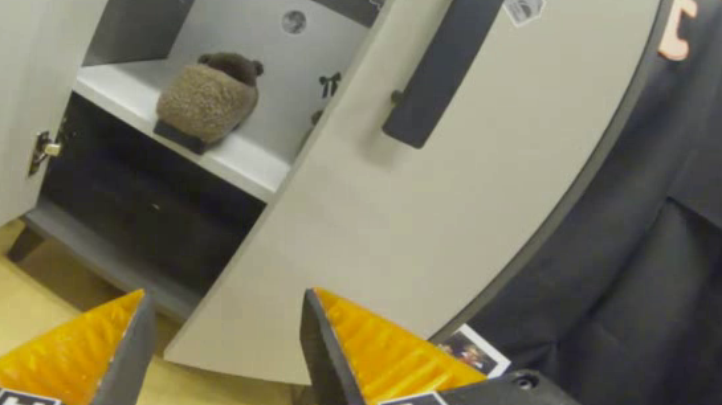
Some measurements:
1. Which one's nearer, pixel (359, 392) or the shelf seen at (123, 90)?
Pixel (359, 392) and the shelf seen at (123, 90) differ in depth, and the closer of them is pixel (359, 392).
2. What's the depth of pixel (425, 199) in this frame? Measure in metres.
In this image, the depth of pixel (425, 199) is roughly 0.336 metres.
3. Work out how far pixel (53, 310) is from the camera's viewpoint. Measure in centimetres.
Pixel (53, 310) lies at roughly 42.5 centimetres from the camera.
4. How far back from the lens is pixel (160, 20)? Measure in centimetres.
Seen from the camera, pixel (160, 20) lies at a depth of 48.1 centimetres.
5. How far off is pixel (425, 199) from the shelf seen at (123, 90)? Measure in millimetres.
The 3D distance between the shelf seen at (123, 90) and pixel (425, 199) comes to 327 millimetres.
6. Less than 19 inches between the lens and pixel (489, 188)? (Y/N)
Y
